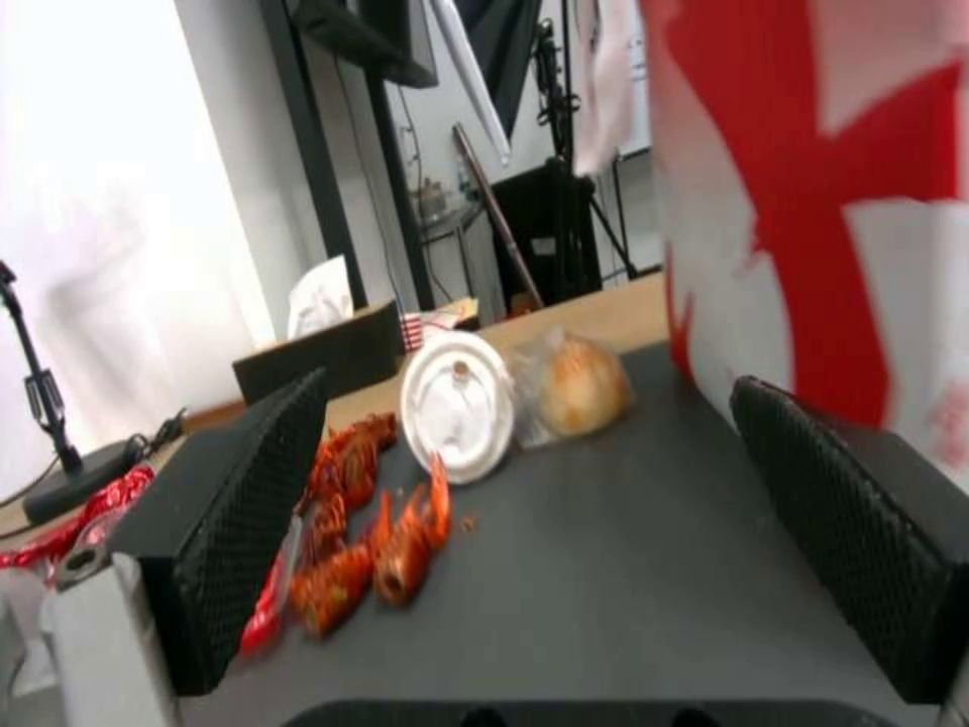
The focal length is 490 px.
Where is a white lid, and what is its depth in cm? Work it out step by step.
Location: (455, 392)
Edge pixels: (401, 407), (513, 407)
Apparent span = 513 - 401 = 112 px
Actual span: about 8.9 cm
Distance from the camera = focal length * actual span / apparent span = 490 * 8.9 / 112 = 38.9 cm
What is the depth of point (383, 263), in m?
1.217
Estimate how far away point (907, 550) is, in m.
0.072
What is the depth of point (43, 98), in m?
0.759
